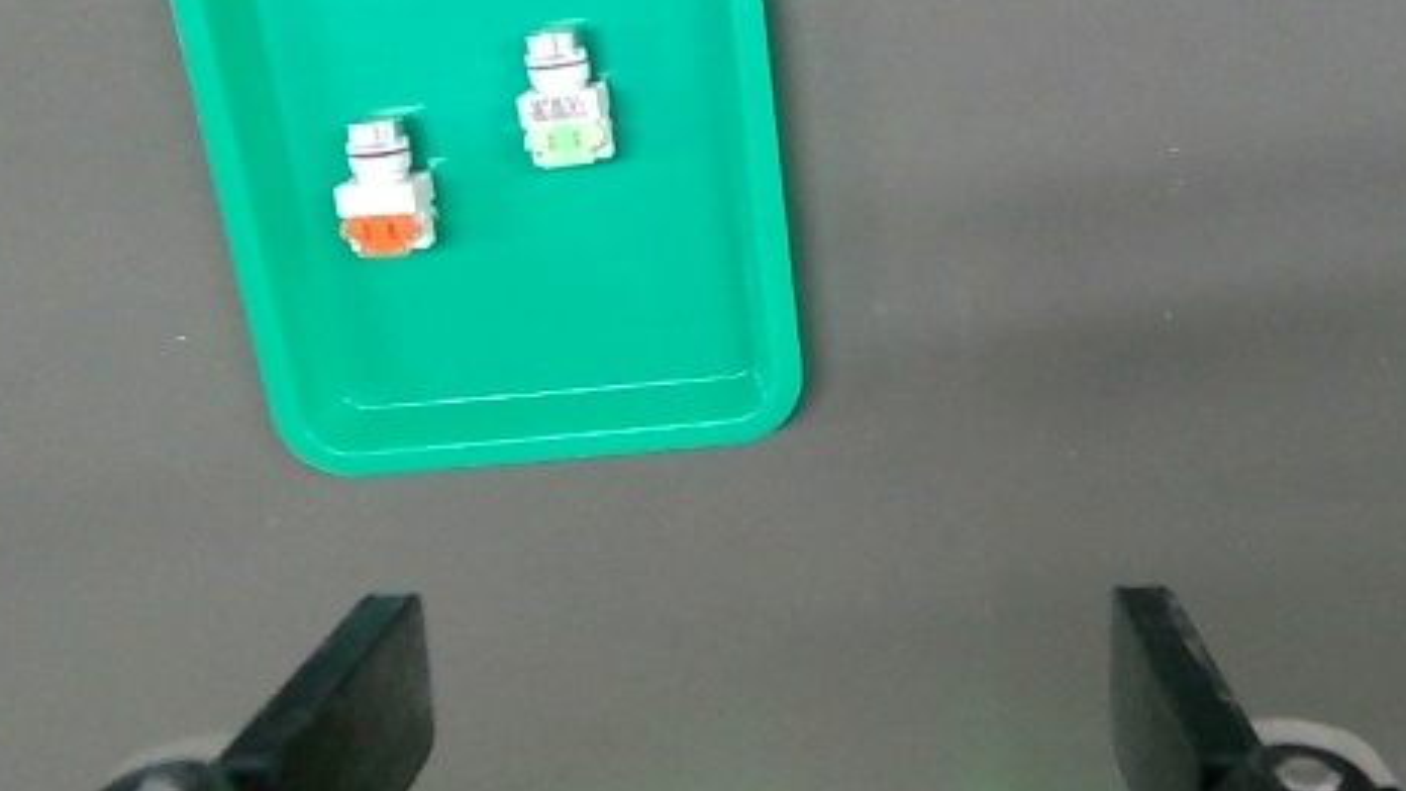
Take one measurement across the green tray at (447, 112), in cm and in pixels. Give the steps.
Physical size ≈ 26.0 cm
Opposite edges: (206, 138), (766, 78)
Apparent size = sqrt((766 - 206)^2 + (138 - 78)^2) = 563 px
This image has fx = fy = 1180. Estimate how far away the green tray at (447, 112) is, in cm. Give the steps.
Distance from the camera = focal length * physical size / apparent size = 1180 * 26.0 / 563 = 54.5 cm
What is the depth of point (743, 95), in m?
0.54
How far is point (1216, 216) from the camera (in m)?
0.58
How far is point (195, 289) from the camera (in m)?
0.59
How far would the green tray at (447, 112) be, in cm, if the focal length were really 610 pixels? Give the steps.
Distance from the camera = focal length * physical size / apparent size = 610 * 26.0 / 563 = 28.2 cm
